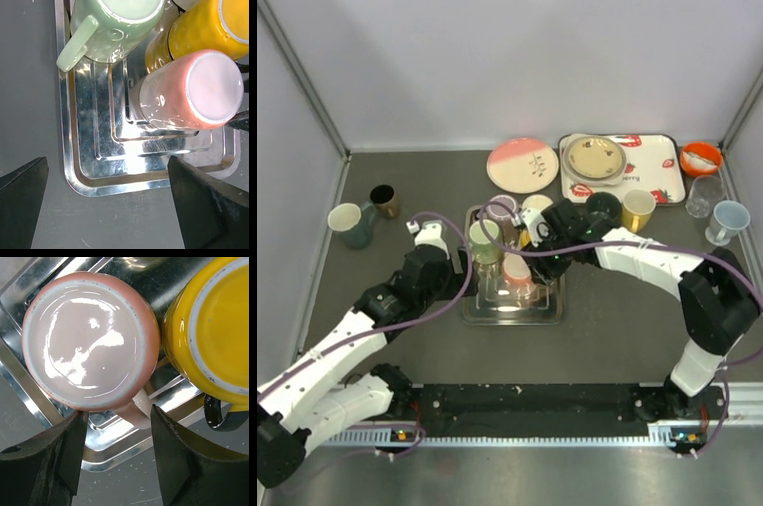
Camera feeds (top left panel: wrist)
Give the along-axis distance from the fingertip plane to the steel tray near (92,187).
4.3cm.
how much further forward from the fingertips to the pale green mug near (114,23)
11.8cm.
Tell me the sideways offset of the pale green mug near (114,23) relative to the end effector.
Right by 0.6cm.
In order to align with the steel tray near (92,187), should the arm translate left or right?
Left.
